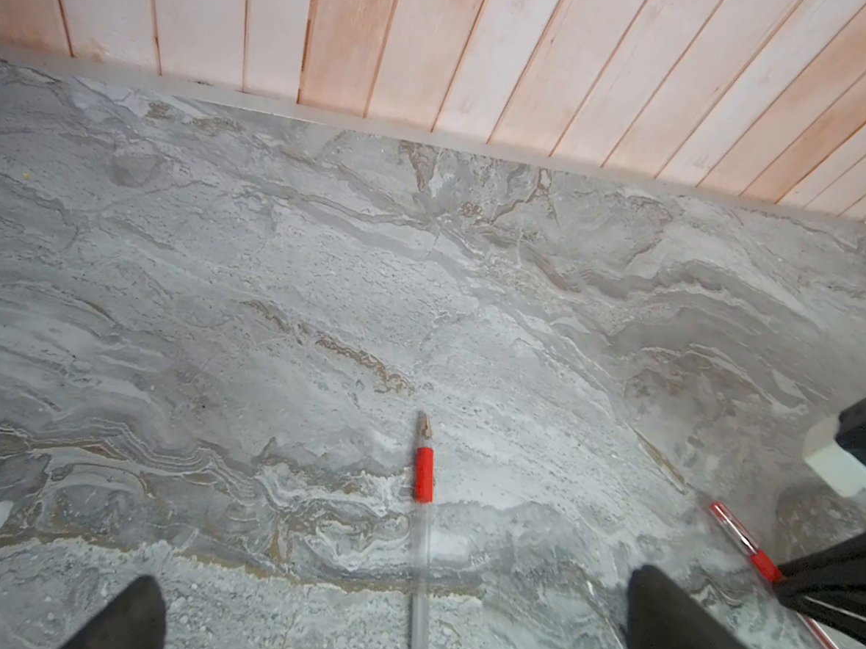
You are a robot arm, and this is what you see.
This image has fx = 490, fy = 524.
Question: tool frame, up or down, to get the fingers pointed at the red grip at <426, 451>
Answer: down

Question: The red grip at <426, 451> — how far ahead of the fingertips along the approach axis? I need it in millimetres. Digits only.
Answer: 166

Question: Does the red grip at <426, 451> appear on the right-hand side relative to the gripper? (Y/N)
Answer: Y

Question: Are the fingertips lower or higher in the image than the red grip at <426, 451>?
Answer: lower

